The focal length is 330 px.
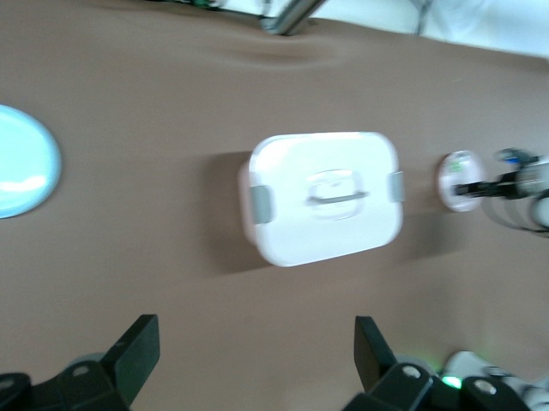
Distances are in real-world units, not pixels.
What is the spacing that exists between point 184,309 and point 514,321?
1136 mm

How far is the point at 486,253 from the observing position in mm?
1082

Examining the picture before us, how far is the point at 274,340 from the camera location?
0.757 meters

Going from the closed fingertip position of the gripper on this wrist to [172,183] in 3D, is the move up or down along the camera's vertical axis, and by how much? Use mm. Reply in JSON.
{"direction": "up", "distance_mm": 113}

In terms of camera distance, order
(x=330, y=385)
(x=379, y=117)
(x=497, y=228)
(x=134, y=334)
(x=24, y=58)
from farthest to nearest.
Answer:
(x=497, y=228) → (x=379, y=117) → (x=330, y=385) → (x=24, y=58) → (x=134, y=334)

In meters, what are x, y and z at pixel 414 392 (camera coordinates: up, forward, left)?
(-0.052, 0.094, -0.039)

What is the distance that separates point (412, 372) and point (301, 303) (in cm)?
70.6

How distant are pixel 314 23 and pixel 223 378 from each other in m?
0.844

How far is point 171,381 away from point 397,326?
0.603 metres

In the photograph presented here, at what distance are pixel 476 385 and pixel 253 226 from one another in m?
0.560

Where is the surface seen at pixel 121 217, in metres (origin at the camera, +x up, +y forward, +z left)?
(-0.017, 0.622, 0.293)

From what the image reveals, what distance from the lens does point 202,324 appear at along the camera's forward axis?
0.687 m

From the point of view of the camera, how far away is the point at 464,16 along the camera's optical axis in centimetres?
103.3

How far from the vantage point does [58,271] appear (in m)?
0.579

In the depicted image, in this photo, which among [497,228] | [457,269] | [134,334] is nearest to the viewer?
[134,334]

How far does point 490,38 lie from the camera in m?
1.089

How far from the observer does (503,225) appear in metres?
1.121

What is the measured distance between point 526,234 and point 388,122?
0.730 metres

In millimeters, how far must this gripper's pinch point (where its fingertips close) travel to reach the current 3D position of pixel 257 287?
587

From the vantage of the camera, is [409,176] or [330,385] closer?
[330,385]

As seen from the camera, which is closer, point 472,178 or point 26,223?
point 26,223

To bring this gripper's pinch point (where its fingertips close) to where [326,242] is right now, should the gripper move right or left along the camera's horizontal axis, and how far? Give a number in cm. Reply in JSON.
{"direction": "right", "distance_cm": 10.4}

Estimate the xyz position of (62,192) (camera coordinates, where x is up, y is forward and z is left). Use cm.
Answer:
(3.0, 58.2, 37.9)

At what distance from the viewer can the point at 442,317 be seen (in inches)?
39.07

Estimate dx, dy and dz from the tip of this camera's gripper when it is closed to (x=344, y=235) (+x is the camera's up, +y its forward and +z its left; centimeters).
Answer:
(0.9, 49.1, -14.2)

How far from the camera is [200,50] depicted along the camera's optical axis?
2.248 feet

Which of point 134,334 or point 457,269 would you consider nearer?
point 134,334
